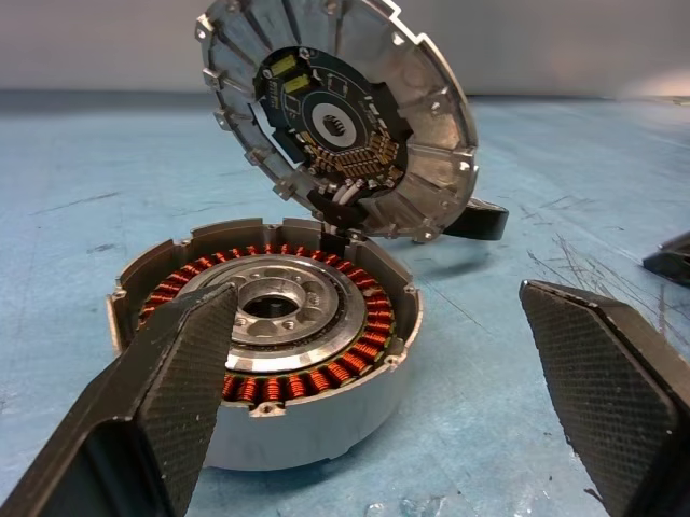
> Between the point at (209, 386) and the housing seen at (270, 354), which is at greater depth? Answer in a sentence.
It would be the housing seen at (270, 354).
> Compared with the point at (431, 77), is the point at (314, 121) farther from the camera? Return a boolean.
true
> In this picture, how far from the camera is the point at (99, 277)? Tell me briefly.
Depth: 7.3 in.
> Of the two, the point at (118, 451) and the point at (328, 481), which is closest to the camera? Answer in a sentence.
The point at (118, 451) is closest.
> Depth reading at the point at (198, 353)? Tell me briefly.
Estimated at 3.2 in.
